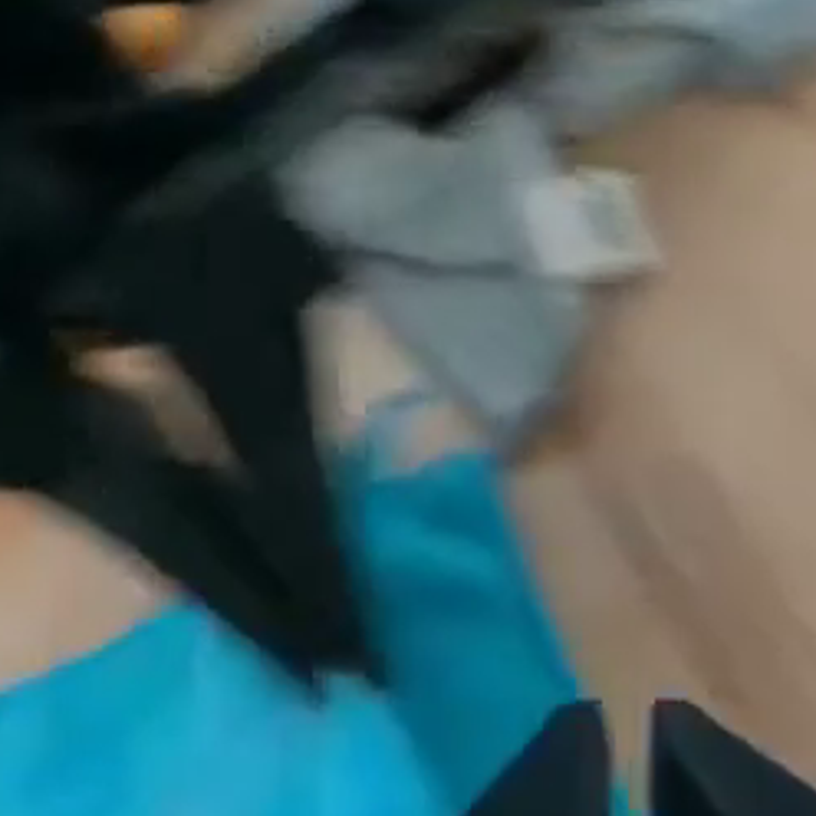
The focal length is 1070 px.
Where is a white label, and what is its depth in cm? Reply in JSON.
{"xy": [584, 218], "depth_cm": 27.7}
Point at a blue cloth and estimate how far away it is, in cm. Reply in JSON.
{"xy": [153, 811], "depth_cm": 24.0}
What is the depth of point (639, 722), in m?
0.20
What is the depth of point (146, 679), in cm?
26.3
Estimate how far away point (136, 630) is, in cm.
27.3
